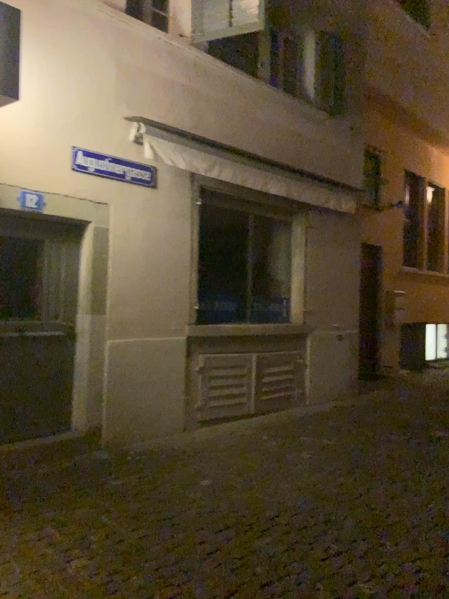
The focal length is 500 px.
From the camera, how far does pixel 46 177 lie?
429 centimetres

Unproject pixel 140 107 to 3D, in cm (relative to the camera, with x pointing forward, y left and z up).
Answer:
(497, 83, 184)

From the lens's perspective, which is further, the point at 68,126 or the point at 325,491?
the point at 68,126

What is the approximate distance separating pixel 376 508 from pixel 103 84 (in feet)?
14.1

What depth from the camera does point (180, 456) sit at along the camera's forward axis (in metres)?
4.44

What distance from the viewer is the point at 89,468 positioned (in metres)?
4.06

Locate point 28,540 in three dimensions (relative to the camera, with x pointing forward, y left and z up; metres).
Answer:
(2.97, 1.16, -1.47)

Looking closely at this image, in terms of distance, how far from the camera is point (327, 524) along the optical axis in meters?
3.36

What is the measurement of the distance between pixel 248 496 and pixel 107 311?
2.11 metres

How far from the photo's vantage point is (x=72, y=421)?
14.9 feet

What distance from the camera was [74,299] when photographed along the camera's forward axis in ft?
15.0

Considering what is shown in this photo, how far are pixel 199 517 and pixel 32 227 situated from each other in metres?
2.75

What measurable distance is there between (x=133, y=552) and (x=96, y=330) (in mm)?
2228

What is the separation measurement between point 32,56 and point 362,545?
173 inches

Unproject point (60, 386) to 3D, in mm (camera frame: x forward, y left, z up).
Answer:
(4531, 1472, -842)

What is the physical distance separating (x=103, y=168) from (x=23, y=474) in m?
2.71

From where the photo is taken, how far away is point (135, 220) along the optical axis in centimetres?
490

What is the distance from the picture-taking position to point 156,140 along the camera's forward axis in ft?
16.0

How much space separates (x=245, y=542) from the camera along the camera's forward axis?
3.07 m
